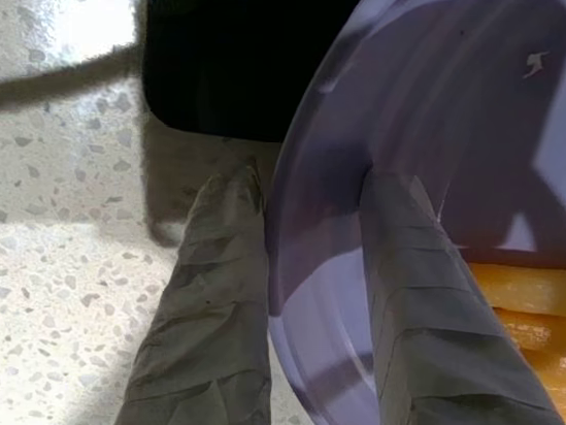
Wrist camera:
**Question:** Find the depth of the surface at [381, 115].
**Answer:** 0.122m

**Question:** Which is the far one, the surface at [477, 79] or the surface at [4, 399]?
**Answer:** The surface at [4, 399]

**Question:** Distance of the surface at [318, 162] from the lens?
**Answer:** 0.123m

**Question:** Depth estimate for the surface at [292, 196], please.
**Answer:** 0.124m

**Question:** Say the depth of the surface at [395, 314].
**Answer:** 0.098m

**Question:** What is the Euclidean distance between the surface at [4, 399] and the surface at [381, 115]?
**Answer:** 0.125m

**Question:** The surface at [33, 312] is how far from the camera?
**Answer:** 0.159m

